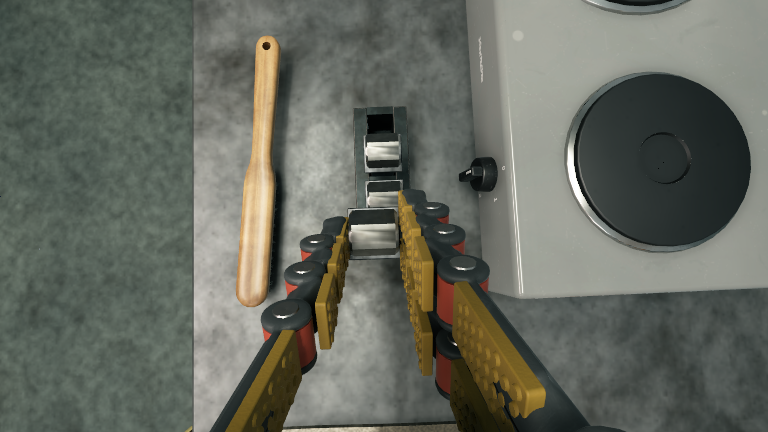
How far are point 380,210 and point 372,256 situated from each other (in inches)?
1.08

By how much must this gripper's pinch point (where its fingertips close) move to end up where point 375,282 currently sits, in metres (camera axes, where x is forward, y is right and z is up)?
(0.209, -0.005, -0.055)

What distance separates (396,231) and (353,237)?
2.1cm

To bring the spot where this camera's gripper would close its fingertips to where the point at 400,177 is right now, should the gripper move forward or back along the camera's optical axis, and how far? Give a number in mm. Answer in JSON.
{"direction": "forward", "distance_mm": 157}

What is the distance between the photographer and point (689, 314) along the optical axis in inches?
14.86

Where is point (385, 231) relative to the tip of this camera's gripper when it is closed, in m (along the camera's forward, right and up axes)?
(0.003, 0.005, 0.008)

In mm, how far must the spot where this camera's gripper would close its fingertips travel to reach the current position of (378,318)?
225

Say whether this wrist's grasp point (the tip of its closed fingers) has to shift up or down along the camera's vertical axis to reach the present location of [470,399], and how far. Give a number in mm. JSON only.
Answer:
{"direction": "down", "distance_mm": 32}

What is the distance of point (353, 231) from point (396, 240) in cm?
2.1

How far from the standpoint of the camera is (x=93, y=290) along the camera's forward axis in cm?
123.5

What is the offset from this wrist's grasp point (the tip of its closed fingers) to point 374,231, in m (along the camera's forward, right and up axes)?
(0.003, 0.000, 0.008)

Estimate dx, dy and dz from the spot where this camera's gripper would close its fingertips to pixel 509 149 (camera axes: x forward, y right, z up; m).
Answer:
(0.146, 0.115, 0.074)

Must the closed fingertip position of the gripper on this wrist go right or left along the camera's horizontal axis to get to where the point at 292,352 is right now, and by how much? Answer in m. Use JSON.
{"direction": "left", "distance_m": 0.021}

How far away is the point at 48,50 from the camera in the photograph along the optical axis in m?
1.302

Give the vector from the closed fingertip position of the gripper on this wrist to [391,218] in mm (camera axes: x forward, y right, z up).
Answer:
(6, 8, 14)

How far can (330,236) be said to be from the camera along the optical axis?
6.24 inches

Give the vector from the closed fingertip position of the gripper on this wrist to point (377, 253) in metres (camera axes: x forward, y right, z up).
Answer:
(0.011, 0.001, -0.004)

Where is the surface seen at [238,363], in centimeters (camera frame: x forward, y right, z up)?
(36.9, -15.0, -15.2)

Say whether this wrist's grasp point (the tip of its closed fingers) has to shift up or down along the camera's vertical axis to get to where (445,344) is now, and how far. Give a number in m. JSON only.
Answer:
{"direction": "down", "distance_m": 0.024}

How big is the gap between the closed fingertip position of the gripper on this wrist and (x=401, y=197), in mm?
27
